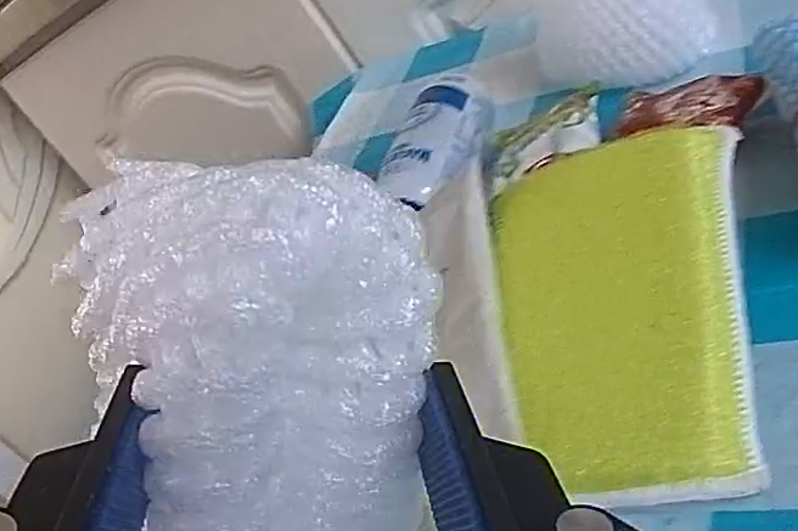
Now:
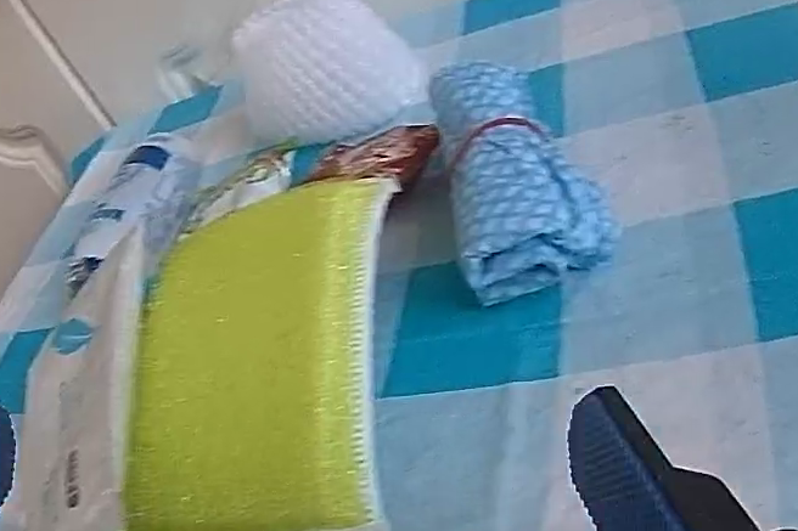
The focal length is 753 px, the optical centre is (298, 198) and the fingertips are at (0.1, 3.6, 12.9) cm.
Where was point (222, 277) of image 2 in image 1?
[573, 222]
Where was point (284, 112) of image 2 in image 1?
[587, 56]
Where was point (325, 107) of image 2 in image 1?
[630, 52]
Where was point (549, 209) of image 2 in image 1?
out of view
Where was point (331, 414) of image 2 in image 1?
[717, 361]
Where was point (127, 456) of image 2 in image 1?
[516, 406]
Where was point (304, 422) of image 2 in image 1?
[692, 369]
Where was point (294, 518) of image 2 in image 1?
[681, 466]
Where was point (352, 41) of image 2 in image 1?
out of view
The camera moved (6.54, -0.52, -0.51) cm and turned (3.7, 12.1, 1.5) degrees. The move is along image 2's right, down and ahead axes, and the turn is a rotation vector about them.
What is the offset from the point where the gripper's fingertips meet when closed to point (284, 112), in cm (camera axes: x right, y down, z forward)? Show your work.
Match in image 1: (587, 56)
Lens distortion: too large to triangulate
Estimated depth: about 35.1 cm
Right of the camera = (x - centre x) * depth / focal length = (284 - 298) * 35.1 / 753 = -0.7 cm
Down from the camera = (y - centre y) * depth / focal length = (112 - 198) * 35.1 / 753 = -4.0 cm
From the fingertips = (right, down, depth) - fingertips = (-0.7, -4.0, 35.1) - (0.1, 3.6, 12.9) = (-0.8, -7.6, 22.2) cm
Is that point where the fingertips would close? no
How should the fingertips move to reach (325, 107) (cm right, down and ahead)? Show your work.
Match in image 1: (630, 52)
Lens distortion: too large to triangulate
Estimated depth: about 34.2 cm
Right of the camera = (x - centre x) * depth / focal length = (325 - 298) * 34.2 / 753 = 1.2 cm
Down from the camera = (y - centre y) * depth / focal length = (107 - 198) * 34.2 / 753 = -4.1 cm
From the fingertips = (right, down, depth) - fingertips = (1.2, -4.1, 34.2) - (0.1, 3.6, 12.9) = (1.1, -7.7, 21.3) cm
Is that point where the fingertips would close? no
